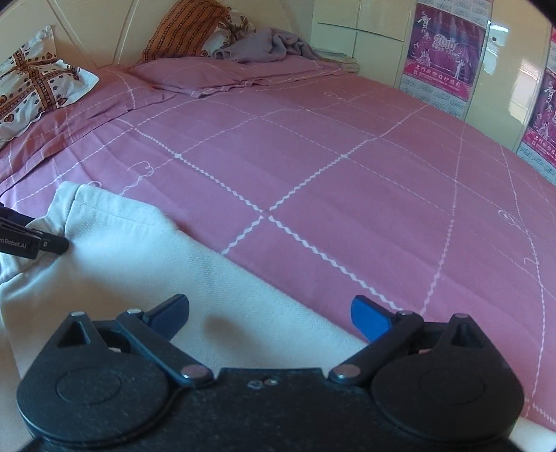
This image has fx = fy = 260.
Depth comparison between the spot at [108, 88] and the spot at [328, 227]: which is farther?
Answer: the spot at [108, 88]
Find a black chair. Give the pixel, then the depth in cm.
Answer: not visible
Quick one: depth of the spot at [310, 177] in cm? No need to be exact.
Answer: approximately 28 cm
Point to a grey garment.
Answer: [263, 45]
